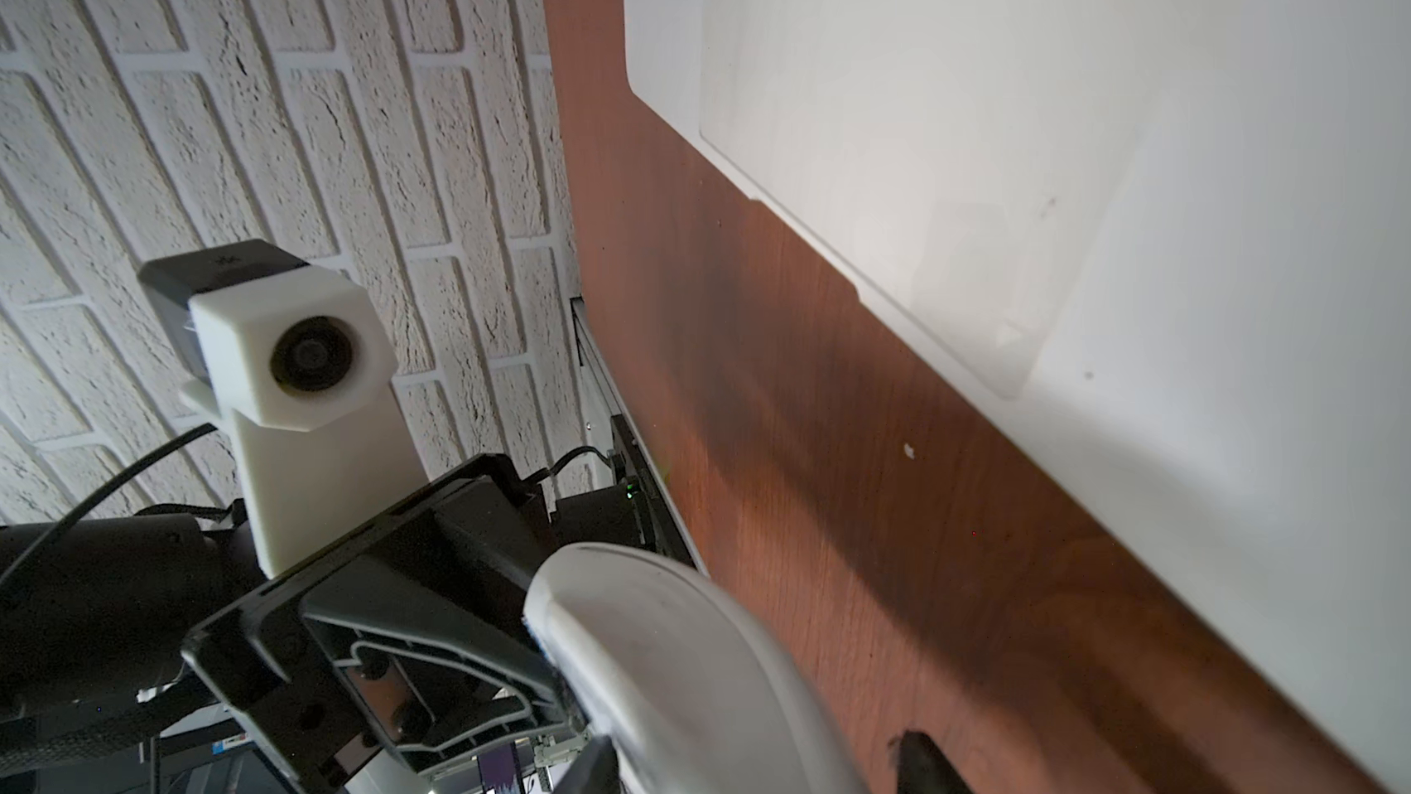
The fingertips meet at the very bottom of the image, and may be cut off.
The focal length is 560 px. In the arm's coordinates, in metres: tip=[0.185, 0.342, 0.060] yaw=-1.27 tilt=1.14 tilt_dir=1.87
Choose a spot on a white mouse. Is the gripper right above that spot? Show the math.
White mouse: at (708, 719)
Spot straight below the gripper: (991, 670)
Gap right in the image ≈ -0.002 m
Gap up in the image ≈ 0.014 m, ignoring height (the point only appears below the landing spot because of the viewpoint)
Image right, in the arm's axes = (cos(yaw), sin(yaw)) = (cos(-1.27), sin(-1.27)) = (0.296, -0.955)
Image up, in the arm's axes = (-sin(yaw), cos(yaw)) = (0.955, 0.296)
Move = gap right × image right + gap up × image up = -0.002 × (0.296, -0.955) + 0.014 × (0.955, 0.296) = (0.013, 0.006) m
Goal = tip + move = (0.185, 0.342) + (0.013, 0.006) = (0.198, 0.348) m
Length of the move = √(0.013² + 0.006²) = 0.014 m
Lined up (within 0.02 m)? 0.014 < 0.02, so yes
